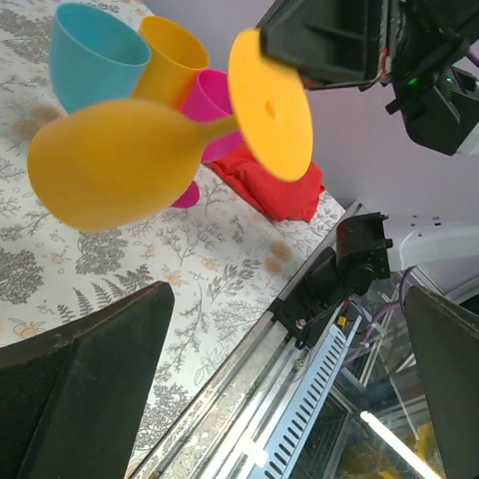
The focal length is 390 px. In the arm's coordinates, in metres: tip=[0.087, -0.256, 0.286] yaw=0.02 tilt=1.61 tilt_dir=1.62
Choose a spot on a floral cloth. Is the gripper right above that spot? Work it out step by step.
Floral cloth: at (42, 273)
Where the gripper would land: (90, 454)
Error right in the image ≈ -0.095 m
Error up in the image ≈ 0.144 m
Image right, in the arm's axes = (cos(yaw), sin(yaw)) = (cos(0.02), sin(0.02)) = (1.000, 0.020)
Image up, in the arm's axes = (-sin(yaw), cos(yaw)) = (-0.020, 1.000)
Move = error right * image right + error up * image up = -0.095 * (1.000, 0.020) + 0.144 * (-0.020, 1.000) = (-0.098, 0.142) m
Target = tip + move = (0.087, -0.256) + (-0.098, 0.142) = (-0.011, -0.114) m
Distance to move = sqrt((-0.098)^2 + 0.142^2) = 0.173 m
Lined up (within 0.02 m)? 0.173 >= 0.02, so no
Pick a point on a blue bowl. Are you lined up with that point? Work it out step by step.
Blue bowl: at (99, 59)
Where the gripper would land: (90, 454)
Error right in the image ≈ -0.129 m (measured in the arm's xy plane; from this camera angle, the point appears right of the landing spot)
Error up in the image ≈ 0.268 m
Image right, in the arm's axes = (cos(yaw), sin(yaw)) = (cos(0.02), sin(0.02)) = (1.000, 0.020)
Image up, in the arm's axes = (-sin(yaw), cos(yaw)) = (-0.020, 1.000)
Move = error right * image right + error up * image up = -0.129 * (1.000, 0.020) + 0.268 * (-0.020, 1.000) = (-0.134, 0.265) m
Target = tip + move = (0.087, -0.256) + (-0.134, 0.265) = (-0.047, 0.009) m
Distance to move = sqrt((-0.134)^2 + 0.265^2) = 0.297 m
Lined up (within 0.02 m)? 0.297 >= 0.02, so no
